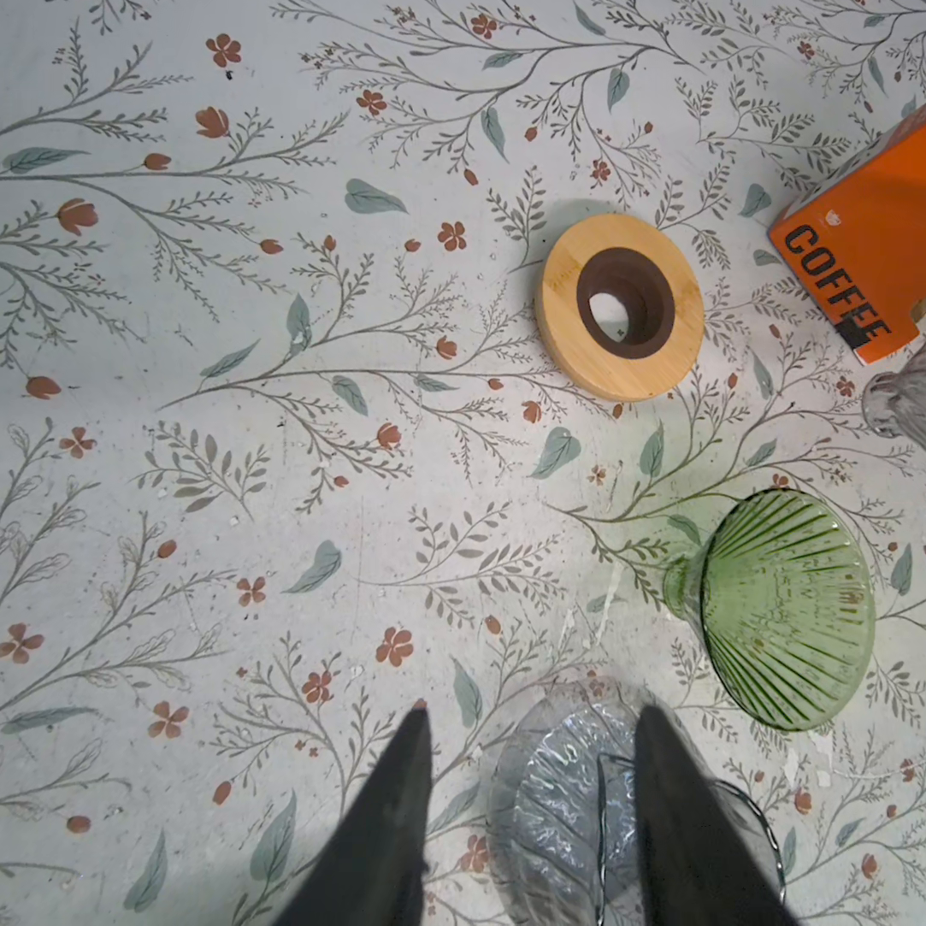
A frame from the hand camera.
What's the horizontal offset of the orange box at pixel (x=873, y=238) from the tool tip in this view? Right: 20.9 cm.
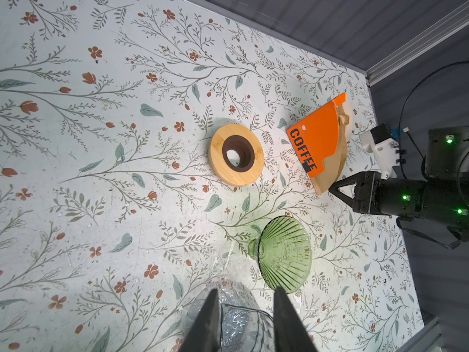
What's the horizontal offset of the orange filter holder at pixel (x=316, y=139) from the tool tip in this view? Right: 14.0 cm.
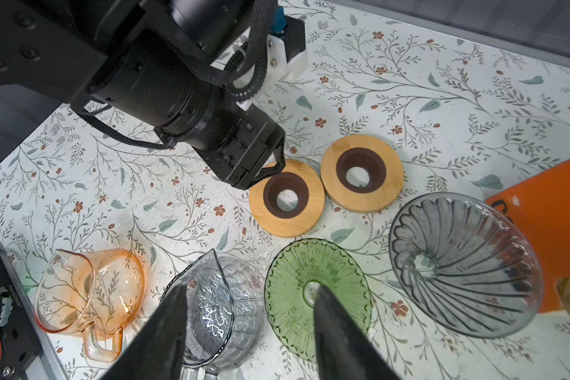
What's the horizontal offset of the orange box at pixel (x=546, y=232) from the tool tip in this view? Right: 27.4 cm.
